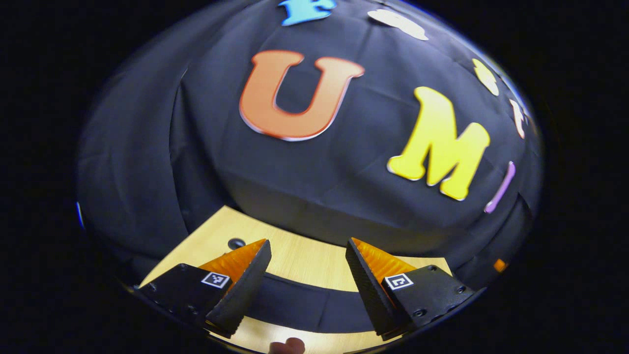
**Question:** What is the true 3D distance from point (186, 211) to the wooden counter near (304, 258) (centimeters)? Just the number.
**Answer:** 56.2

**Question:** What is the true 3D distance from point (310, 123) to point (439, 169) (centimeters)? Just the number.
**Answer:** 39.4

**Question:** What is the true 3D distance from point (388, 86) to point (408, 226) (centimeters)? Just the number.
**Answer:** 47.6

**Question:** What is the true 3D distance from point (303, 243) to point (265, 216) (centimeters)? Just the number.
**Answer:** 17.0

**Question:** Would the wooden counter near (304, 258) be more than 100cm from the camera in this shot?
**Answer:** no

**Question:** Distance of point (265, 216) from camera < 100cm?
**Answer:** yes

